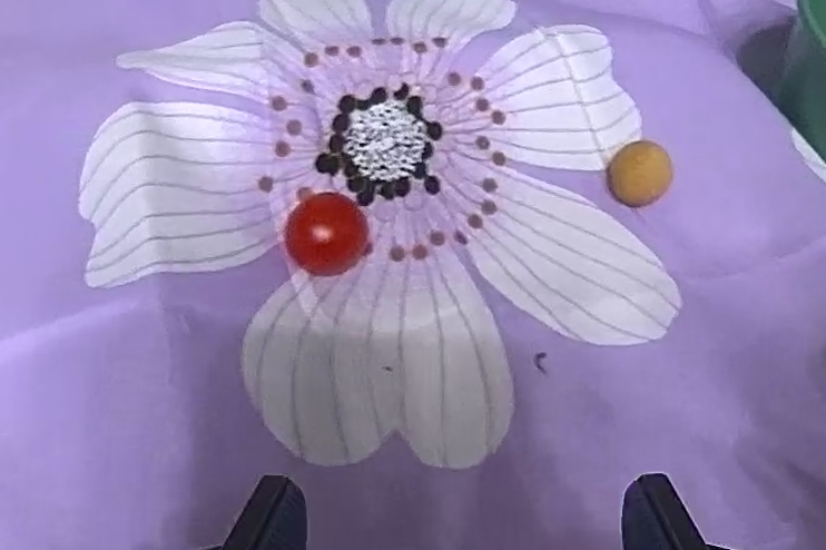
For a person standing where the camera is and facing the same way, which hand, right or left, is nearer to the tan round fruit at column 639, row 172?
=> right
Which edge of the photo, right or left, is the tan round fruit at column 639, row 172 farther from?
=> left
